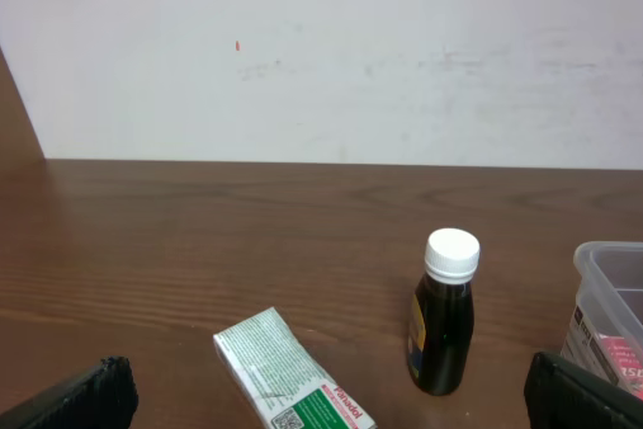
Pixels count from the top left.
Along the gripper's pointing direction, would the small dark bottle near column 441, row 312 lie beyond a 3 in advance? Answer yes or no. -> Yes.
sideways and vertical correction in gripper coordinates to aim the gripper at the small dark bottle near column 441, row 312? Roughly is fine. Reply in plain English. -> The alignment correction needed for the small dark bottle near column 441, row 312 in the gripper frame is 7 cm to the right and 8 cm down.
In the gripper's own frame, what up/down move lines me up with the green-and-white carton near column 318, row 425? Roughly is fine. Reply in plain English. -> The up/down move of the end effector in its own frame that lines it up with the green-and-white carton near column 318, row 425 is 13 cm down.
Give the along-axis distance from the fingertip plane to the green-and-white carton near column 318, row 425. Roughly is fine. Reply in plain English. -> The along-axis distance from the fingertips to the green-and-white carton near column 318, row 425 works out to 9 cm.
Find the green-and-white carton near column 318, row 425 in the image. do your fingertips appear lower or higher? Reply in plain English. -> The fingertips are higher in the image.
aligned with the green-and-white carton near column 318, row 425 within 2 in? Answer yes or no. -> No.
